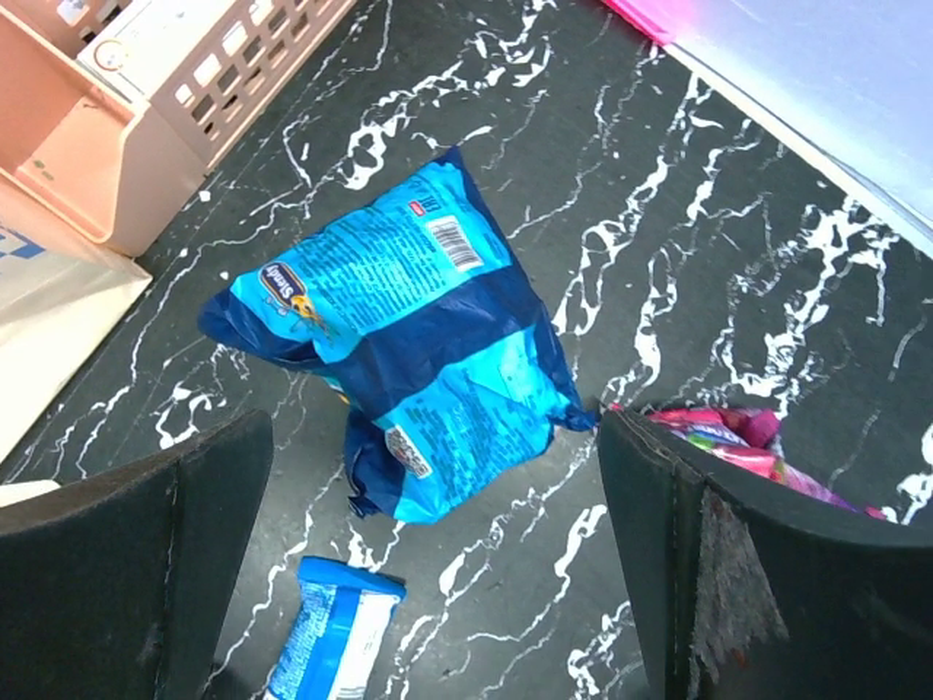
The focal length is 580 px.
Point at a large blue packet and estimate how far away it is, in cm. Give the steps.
Position in the image: (406, 302)
Edges: (323, 228), (479, 489)
Size in the image = √((479 − 323)² + (489 − 228)²) = 304 px
Real size ≈ 16.0 cm
Depth = focal length × real size ÷ size in the image = 580 × 16.0 ÷ 304 = 30.5 cm
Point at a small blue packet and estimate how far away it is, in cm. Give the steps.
Position in the image: (347, 604)
Edges: (293, 628), (378, 650)
Size in the image = √((378 − 293)² + (650 − 628)²) = 88 px
Real size ≈ 4.9 cm
Depth = focal length × real size ÷ size in the image = 580 × 4.9 ÷ 88 = 32.3 cm
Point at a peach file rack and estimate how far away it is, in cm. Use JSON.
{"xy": [196, 69], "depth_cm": 26.7}
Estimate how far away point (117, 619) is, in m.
0.079
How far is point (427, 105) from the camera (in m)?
0.358
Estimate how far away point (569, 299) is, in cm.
36.7
